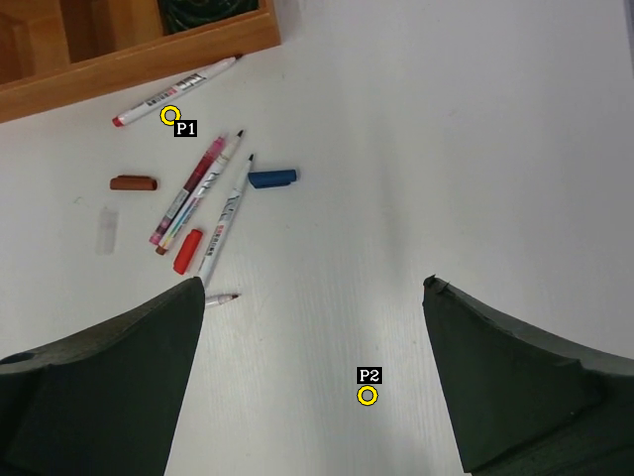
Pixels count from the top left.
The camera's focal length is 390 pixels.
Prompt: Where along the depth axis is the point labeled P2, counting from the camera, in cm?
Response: ~33.7 centimetres

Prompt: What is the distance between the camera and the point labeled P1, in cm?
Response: ~35.8 centimetres

